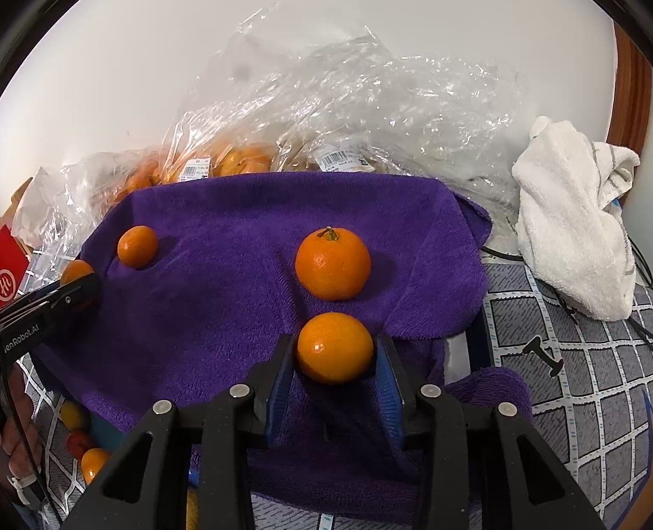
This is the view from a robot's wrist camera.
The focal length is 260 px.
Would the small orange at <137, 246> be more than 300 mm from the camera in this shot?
No
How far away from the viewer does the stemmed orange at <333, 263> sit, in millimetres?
Around 136 mm
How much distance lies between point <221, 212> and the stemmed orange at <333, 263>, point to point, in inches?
Around 5.6 in
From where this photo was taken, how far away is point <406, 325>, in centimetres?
Around 12.7 cm
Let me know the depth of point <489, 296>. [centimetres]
Around 14.8 cm
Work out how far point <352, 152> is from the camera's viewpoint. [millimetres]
Around 230 mm
